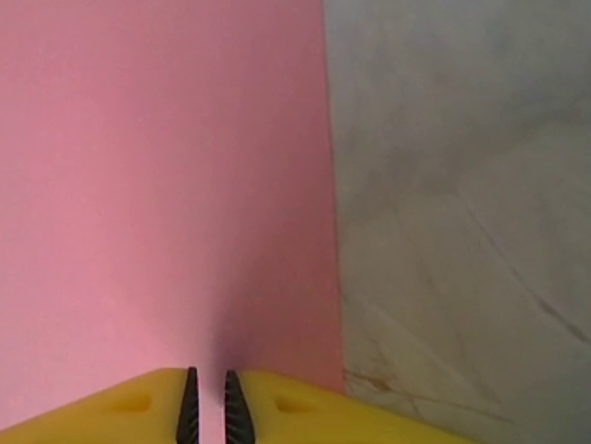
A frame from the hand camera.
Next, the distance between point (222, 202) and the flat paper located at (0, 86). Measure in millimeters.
37 mm or so.
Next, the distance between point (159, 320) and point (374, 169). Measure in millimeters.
41 mm or so.
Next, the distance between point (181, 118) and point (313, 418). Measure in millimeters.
38 mm or so.
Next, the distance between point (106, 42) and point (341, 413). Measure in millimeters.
52 mm or so.
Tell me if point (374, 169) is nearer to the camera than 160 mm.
yes
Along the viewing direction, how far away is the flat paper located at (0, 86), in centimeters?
8.6 cm from the camera.
